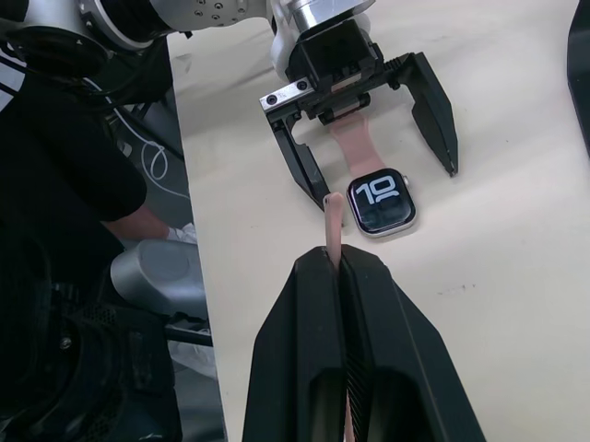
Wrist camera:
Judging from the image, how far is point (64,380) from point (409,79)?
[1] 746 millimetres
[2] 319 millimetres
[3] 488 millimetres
2
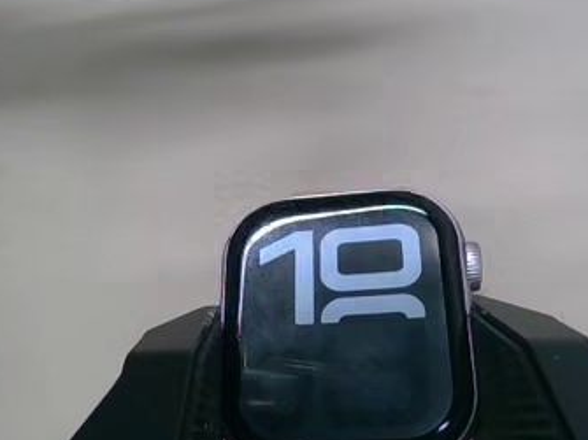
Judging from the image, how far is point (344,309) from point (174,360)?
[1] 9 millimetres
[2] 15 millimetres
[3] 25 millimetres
3
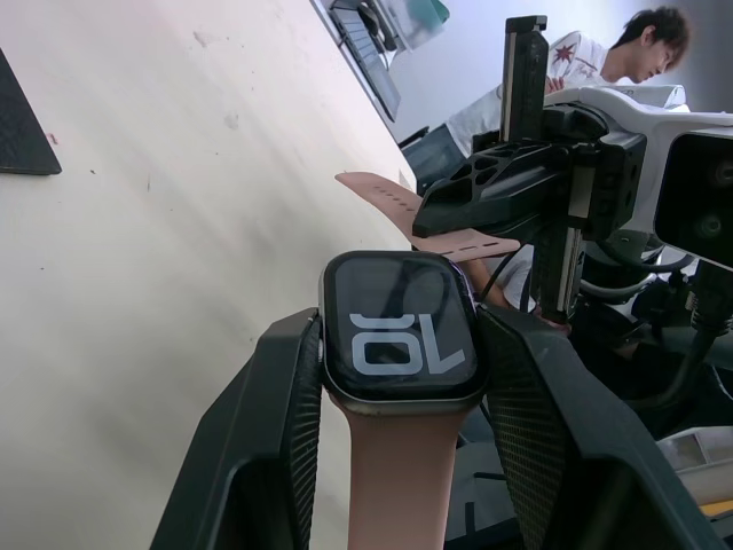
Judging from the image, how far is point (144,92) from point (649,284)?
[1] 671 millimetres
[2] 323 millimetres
2
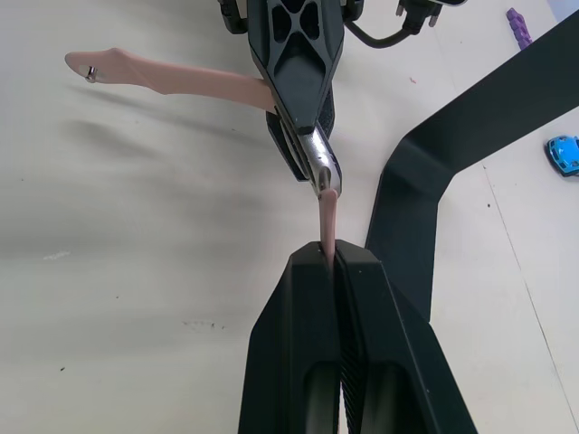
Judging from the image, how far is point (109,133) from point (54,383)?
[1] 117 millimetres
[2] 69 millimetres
1
